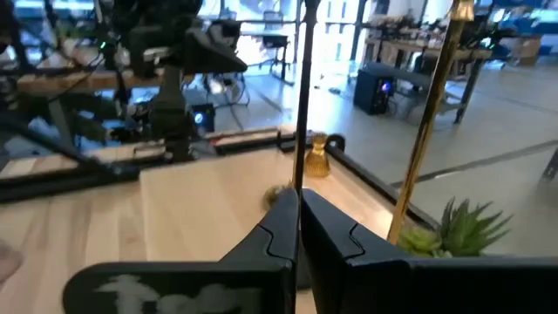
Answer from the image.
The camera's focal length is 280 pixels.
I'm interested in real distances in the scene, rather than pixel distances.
The point at (53,224) and the point at (404,38) are three hundred ninety centimetres apart.
distance from the point at (261,197) to the point at (289,99) is roughly three hundred sixty-eight centimetres
Looking through the camera, the point at (207,125) is about two hundred thirty centimetres away.
Looking at the point at (289,99) and the point at (53,224), the one further back is the point at (289,99).
Seen from the camera, of the point at (17,85) and the point at (261,197) the further one is the point at (17,85).
